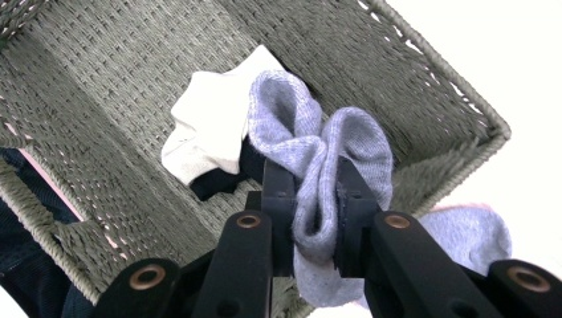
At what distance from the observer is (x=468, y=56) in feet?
0.922

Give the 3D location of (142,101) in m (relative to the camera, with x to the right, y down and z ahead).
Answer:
(-0.144, -0.060, 0.300)

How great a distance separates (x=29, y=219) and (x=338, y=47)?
0.264 metres

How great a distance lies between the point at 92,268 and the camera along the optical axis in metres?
0.195

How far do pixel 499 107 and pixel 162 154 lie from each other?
1.086 feet

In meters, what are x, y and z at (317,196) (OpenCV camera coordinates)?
(0.011, 0.011, 0.086)

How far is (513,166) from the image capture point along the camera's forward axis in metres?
0.277

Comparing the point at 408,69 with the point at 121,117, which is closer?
the point at 408,69

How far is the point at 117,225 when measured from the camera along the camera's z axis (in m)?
0.252

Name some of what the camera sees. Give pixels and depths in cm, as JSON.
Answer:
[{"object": "grey sock", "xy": [318, 151], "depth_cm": 9.2}]

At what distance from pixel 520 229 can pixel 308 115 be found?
11.61 inches

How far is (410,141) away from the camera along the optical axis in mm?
275

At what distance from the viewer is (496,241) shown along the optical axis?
27.3 centimetres

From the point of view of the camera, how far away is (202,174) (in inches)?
10.52

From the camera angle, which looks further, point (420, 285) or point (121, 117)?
point (121, 117)

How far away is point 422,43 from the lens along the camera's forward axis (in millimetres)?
167

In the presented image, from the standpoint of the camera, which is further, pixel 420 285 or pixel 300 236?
pixel 300 236

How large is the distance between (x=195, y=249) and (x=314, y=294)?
0.226 meters
